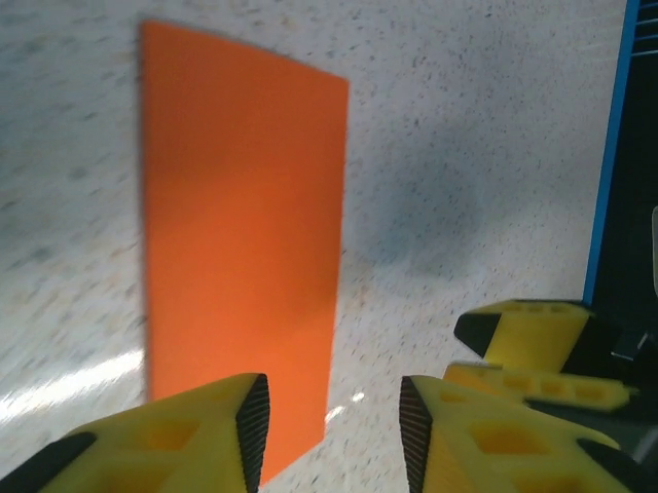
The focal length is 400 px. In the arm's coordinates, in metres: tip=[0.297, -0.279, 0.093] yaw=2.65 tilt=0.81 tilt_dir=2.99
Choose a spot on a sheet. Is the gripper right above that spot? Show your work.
Sheet: pixel (243, 235)
Going straight down, the gripper lands at: (181, 301)
Gap right in the image: about 0.028 m
Gap up in the image: about 0.022 m
Image right, in the arm's axes = (cos(yaw), sin(yaw)) = (cos(2.65), sin(2.65)) = (-0.882, 0.472)
Image up, in the arm's axes = (-sin(yaw), cos(yaw)) = (-0.472, -0.882)
Move = gap right * image right + gap up * image up = 0.028 * (-0.882, 0.472) + 0.022 * (-0.472, -0.882) = (-0.035, -0.006) m
Target = tip + move = (0.297, -0.279) + (-0.035, -0.006) = (0.262, -0.285) m
Distance to move = sqrt((-0.035)^2 + (-0.006)^2) = 0.036 m
Lined up (within 0.02 m)? 0.036 >= 0.02, so no
